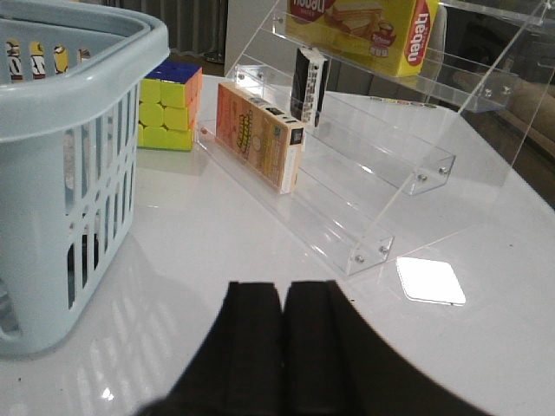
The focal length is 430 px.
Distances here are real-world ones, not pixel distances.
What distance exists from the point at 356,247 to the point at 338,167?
0.217m

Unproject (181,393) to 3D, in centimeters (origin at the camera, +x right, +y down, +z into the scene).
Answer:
(-1.5, 3.2, 7.1)

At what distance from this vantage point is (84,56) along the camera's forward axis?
0.353 metres

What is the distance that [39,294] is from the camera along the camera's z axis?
0.805 feet

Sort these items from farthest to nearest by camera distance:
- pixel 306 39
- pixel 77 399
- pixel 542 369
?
pixel 306 39 > pixel 542 369 > pixel 77 399

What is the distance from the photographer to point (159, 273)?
35.9 centimetres

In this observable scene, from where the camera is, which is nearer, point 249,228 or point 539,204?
point 249,228

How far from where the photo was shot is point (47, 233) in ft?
0.741

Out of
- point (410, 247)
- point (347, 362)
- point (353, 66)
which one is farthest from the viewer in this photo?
point (353, 66)

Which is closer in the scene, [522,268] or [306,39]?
[522,268]

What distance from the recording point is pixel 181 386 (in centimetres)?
7.3

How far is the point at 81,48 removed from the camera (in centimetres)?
34.3

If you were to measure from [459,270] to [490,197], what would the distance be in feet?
0.635

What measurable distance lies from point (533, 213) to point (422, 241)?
0.626 feet

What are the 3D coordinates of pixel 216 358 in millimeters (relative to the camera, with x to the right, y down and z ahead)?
(-11, 30, 81)

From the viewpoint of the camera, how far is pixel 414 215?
496 mm

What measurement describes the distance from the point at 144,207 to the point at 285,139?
0.534 ft

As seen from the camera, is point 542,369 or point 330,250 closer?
point 542,369

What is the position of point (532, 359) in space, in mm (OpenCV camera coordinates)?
(197, 123, 329)

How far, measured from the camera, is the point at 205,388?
0.073m

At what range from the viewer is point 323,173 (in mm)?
556

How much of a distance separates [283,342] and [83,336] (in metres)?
0.256

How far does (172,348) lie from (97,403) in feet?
0.183
